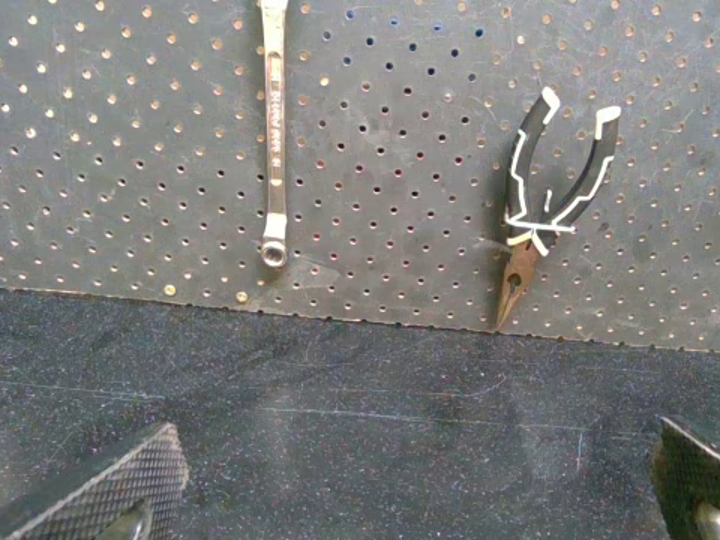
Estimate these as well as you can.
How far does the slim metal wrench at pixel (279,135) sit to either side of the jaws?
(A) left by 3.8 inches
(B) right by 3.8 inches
(A) left by 3.8 inches
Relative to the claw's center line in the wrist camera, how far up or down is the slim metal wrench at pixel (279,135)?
up by 0.5 inches
